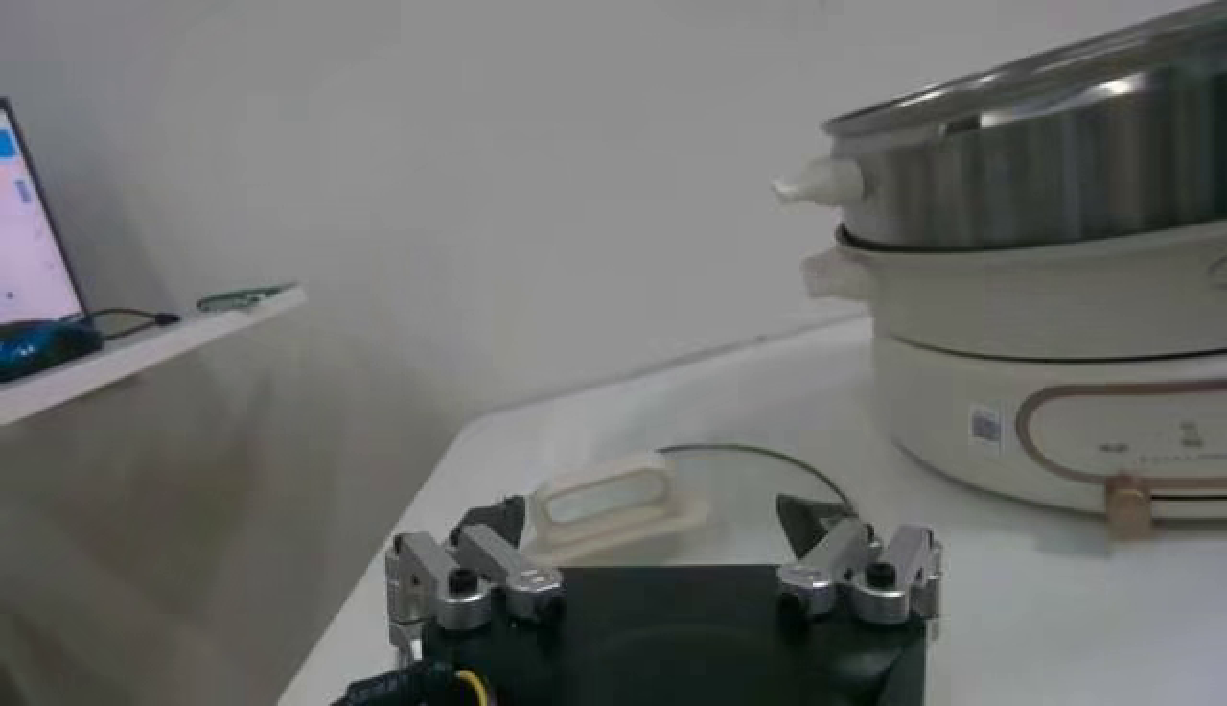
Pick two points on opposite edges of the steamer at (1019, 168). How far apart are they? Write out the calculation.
Actual span ≈ 7.7 cm
Edges: (994, 69), (1038, 244)
Span in the image = √((1038 − 994)² + (244 − 69)²) = 180 px
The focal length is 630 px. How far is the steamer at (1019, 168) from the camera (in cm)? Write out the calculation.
Depth = focal length × actual span / span in the image = 630 × 7.7 / 180 = 26.9 cm
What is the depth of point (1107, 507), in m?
0.292
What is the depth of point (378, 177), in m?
0.695
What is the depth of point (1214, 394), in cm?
26.2
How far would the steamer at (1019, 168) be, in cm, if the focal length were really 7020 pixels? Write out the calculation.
Depth = focal length × actual span / span in the image = 7020 × 7.7 / 180 = 300.3 cm
